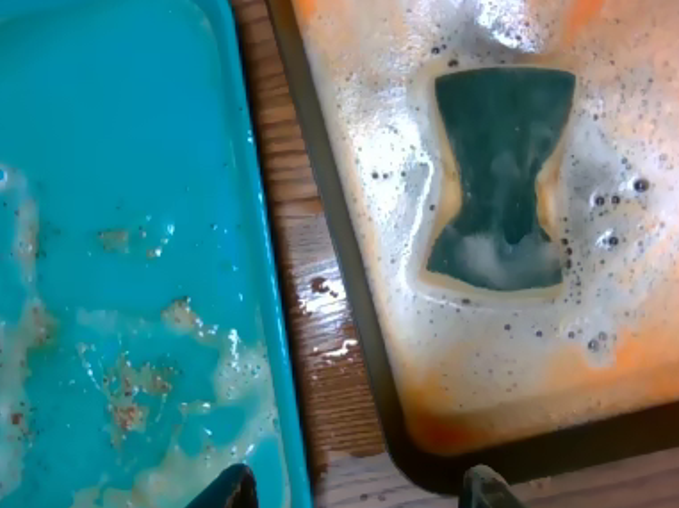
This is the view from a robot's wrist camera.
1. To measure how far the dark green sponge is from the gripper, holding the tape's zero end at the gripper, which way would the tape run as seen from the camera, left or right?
right
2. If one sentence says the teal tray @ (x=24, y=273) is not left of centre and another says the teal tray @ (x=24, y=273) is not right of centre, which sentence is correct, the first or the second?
the second
